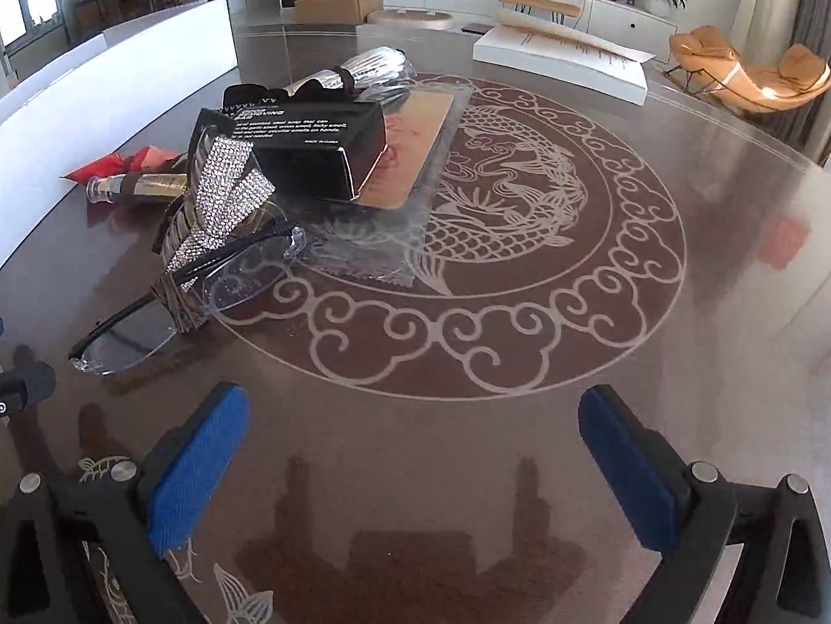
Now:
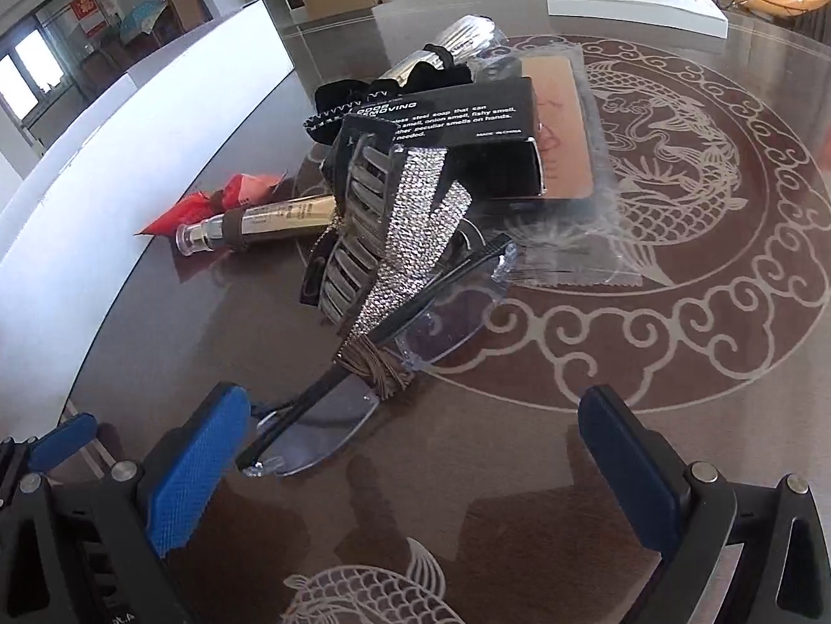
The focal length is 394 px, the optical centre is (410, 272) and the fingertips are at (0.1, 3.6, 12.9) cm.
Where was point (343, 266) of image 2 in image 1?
[178, 224]
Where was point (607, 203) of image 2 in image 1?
[419, 219]
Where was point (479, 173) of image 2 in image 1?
[302, 173]
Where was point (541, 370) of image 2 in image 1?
[303, 338]
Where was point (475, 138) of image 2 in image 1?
[301, 143]
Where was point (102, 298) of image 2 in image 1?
[22, 225]
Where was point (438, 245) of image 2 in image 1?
[235, 216]
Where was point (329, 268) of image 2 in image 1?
[171, 225]
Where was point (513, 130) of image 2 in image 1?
[332, 141]
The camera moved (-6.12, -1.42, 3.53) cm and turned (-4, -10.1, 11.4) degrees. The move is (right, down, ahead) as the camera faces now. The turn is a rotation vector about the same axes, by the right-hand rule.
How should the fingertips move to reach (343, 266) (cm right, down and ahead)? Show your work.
In image 1: (178, 224)
Lens distortion: too large to triangulate
Estimated depth ~ 14.5 cm
Right of the camera = (x - centre x) * depth / focal length = (343 - 410) * 14.5 / 394 = -2.5 cm
Down from the camera = (y - centre y) * depth / focal length = (266 - 272) * 14.5 / 394 = -0.2 cm
Offset = (right, down, depth) - fingertips = (-2.5, -0.2, 14.5) - (0.1, 3.6, 12.9) = (-2.6, -3.8, 1.6) cm
Between the fingers? no
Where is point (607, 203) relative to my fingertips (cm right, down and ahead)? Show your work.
In image 1: (419, 219)
Lens distortion: too large to triangulate
Estimated depth ~ 17.4 cm
Right of the camera ~ 9.7 cm
Down from the camera ~ -3.4 cm
Offset = (right, down, depth) - fingertips = (9.7, -3.4, 17.4) - (0.1, 3.6, 12.9) = (9.6, -7.0, 4.5) cm
Between the fingers? no
